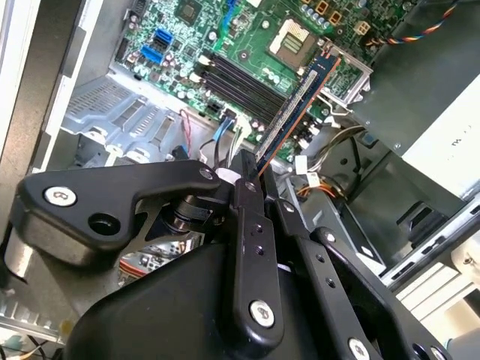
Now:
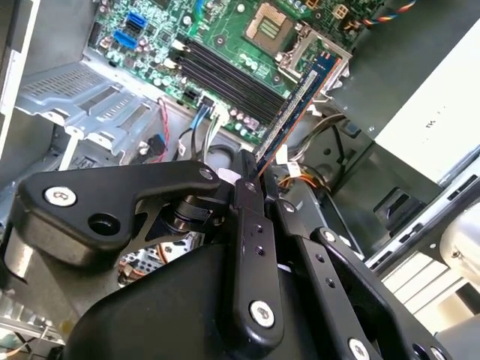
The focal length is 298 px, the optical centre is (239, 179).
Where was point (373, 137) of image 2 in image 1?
[400, 154]
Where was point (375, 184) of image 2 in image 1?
[393, 194]
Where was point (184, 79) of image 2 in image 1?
[208, 92]
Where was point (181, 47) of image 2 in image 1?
[207, 62]
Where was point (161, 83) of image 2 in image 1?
[185, 96]
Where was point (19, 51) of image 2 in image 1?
[70, 76]
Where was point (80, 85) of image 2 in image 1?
[110, 100]
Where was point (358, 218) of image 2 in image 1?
[377, 228]
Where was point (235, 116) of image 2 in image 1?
[257, 128]
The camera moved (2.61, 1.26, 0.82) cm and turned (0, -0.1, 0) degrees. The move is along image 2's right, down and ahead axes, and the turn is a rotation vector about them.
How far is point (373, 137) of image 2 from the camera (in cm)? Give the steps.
Same point in image 1: (400, 154)
Lens distortion: small
With the camera's turn undone = (400, 154) rotated by (0, 0.1, 0) degrees = (401, 154)
Shift in x = 401 − 373 = 28 px
Pixels from centre = 401 − 239 = 162 px
Depth = (focal length × move right − pixels from centre × move ahead) / shift = (298 × 2.61 − 162 × 0.82) / 28 = (777.78 − 132.84) / 28 = 644.94 / 28 = 23.0 cm
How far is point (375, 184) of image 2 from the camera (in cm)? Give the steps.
Same point in image 1: (393, 194)
Lens distortion: small
With the camera's turn undone = (393, 194) rotated by (0, 0.1, 0) degrees = (394, 194)
Shift in x = 394 − 375 = 19 px
Pixels from centre = 394 − 239 = 155 px
Depth = (focal length × move right − pixels from centre × move ahead) / shift = (298 × 2.61 − 155 × 0.82) / 19 = (777.78 − 127.1) / 19 = 650.68 / 19 = 34.2 cm
